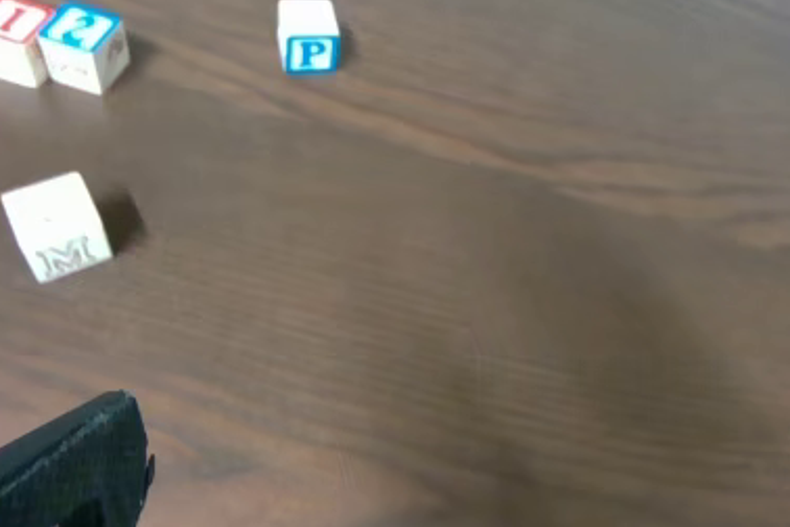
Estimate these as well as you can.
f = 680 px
Input: Which way is the block at [55, 218] from the gripper, left or right?
[a] right
[b] left
Output: b
Input: Would a 40 cm advance of the TCP along its approach vector fall short of the block at [55, 218]?
[a] Yes
[b] No
Output: b
